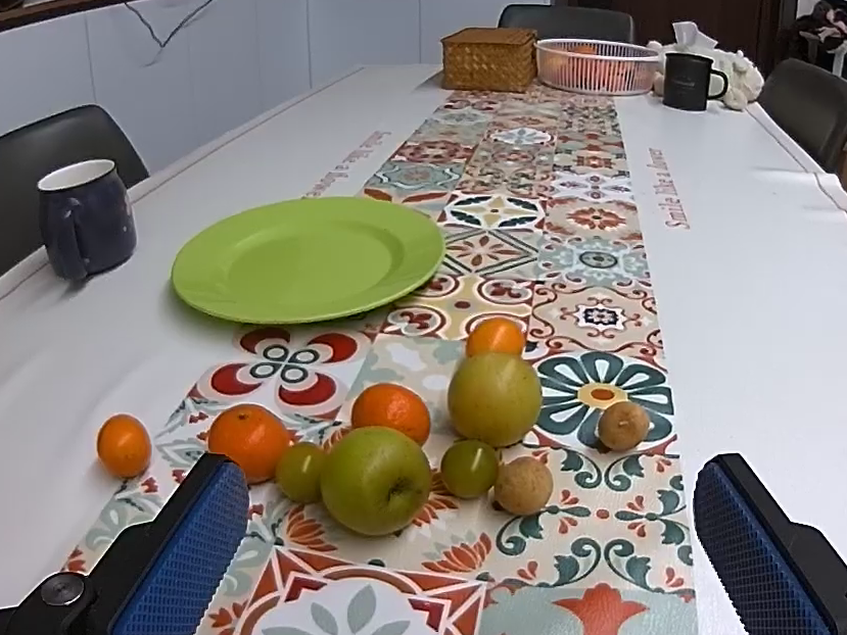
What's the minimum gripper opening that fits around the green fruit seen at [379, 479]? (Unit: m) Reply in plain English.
For the green fruit seen at [379, 479], the width is 0.045m.

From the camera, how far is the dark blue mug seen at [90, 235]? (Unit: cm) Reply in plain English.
From the lens, the dark blue mug seen at [90, 235] is about 46.9cm away.

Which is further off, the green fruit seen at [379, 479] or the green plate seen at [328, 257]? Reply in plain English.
Of the green fruit seen at [379, 479] and the green plate seen at [328, 257], the one sitting further away is the green plate.

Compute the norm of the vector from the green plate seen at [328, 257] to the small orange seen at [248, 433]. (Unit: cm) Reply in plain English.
The small orange seen at [248, 433] lies at a distance from the green plate seen at [328, 257] of about 24.2cm.

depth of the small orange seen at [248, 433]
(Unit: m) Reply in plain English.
Relative to the camera, the small orange seen at [248, 433] sits at a depth of 0.286m.

